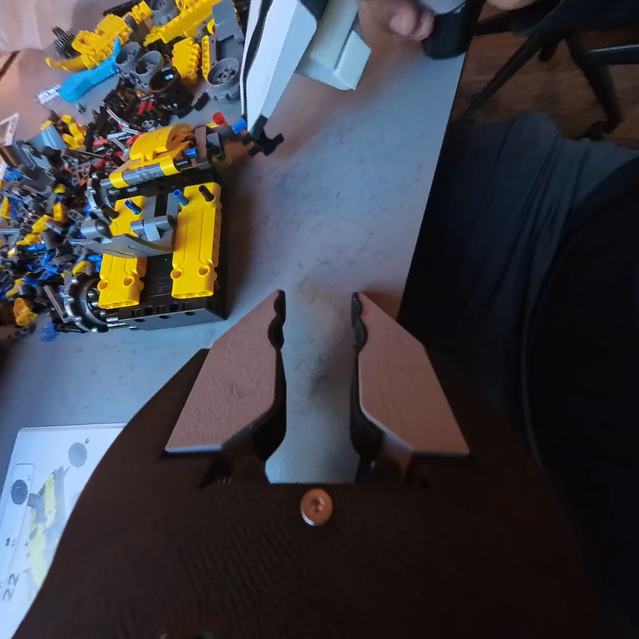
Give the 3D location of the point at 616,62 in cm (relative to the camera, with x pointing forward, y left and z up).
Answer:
(20.7, -23.0, 19.9)

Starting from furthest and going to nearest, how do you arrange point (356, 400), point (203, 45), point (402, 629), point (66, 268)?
point (203, 45)
point (66, 268)
point (356, 400)
point (402, 629)

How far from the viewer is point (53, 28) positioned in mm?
331

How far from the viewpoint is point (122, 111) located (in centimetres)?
25.7

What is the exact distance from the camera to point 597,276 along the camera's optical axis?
0.514 ft

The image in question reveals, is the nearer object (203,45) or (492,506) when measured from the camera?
(492,506)

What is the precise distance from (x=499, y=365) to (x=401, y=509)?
0.199 m

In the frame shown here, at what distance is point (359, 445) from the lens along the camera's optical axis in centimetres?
7.5

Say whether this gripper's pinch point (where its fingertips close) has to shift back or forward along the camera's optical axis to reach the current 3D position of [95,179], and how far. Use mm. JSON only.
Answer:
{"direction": "forward", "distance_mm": 32}

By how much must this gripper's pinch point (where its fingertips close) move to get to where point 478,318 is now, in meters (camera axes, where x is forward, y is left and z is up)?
(0.073, -0.134, -0.014)

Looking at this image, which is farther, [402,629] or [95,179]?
[95,179]

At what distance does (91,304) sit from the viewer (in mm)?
170

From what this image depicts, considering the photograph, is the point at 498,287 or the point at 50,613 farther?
the point at 498,287

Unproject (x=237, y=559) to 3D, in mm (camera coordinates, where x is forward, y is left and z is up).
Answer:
(43, 13, -39)

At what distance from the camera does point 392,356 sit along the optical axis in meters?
0.090

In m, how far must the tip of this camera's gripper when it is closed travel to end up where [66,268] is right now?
0.213

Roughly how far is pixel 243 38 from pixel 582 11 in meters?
0.236

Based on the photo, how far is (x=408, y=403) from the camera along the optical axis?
74 mm

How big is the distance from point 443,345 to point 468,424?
180 mm

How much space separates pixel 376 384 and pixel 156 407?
62mm

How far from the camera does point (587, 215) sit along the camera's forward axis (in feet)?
0.686

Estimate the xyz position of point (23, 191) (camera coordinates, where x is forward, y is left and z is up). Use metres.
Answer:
(0.252, 0.278, 0.120)

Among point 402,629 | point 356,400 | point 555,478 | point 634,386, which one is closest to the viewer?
point 402,629

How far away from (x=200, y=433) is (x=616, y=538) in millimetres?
203

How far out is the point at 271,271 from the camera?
6.88 inches

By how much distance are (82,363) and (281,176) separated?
19.7 cm

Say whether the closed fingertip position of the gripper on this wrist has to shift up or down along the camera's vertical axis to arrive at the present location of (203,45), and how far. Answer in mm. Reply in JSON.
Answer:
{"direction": "up", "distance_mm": 241}
